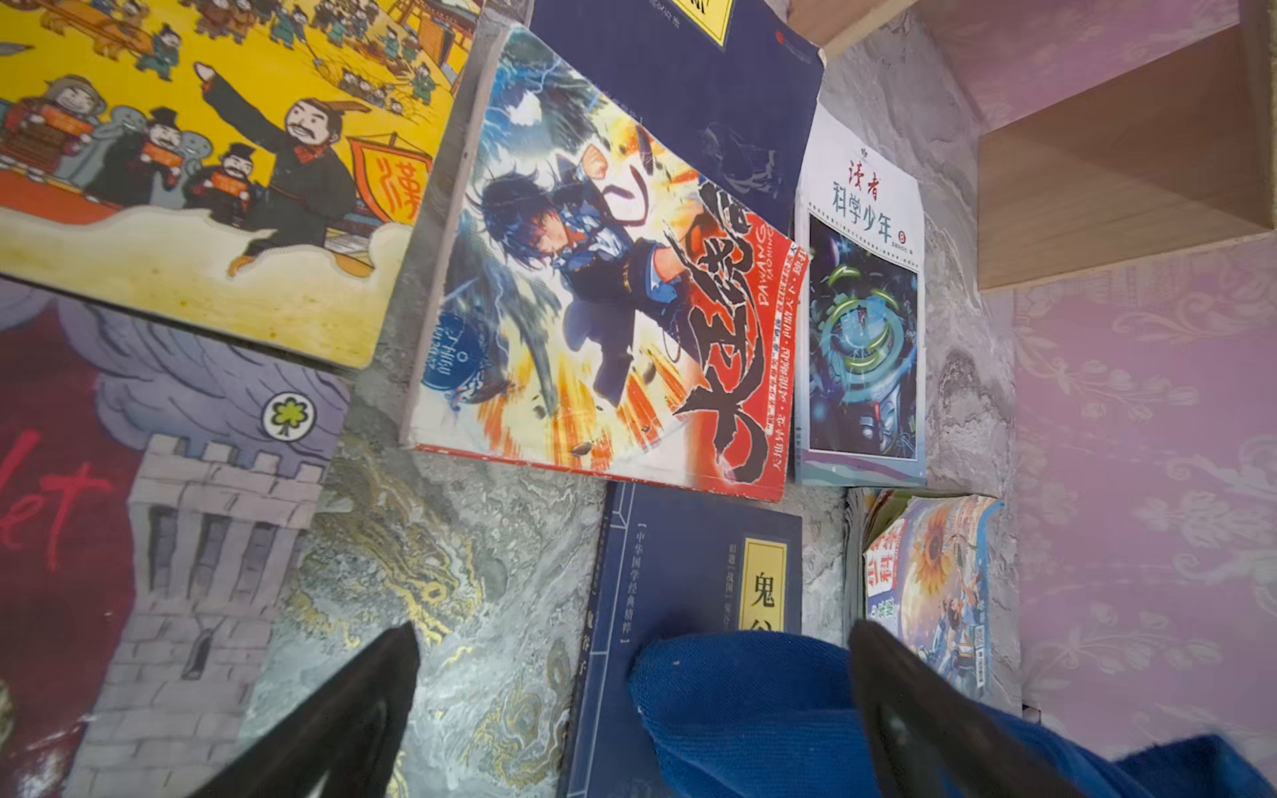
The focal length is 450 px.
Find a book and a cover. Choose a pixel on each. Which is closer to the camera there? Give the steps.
Book: pixel (605, 353), depth: about 19.4 cm
Cover: pixel (862, 403), depth: about 34.3 cm
Comparison: 19.4 < 34.3
Closer to the camera: book
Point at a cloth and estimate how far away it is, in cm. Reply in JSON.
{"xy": [751, 724], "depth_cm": 15.9}
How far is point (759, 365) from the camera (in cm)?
25.8
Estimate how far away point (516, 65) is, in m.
0.165
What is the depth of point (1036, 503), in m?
0.609
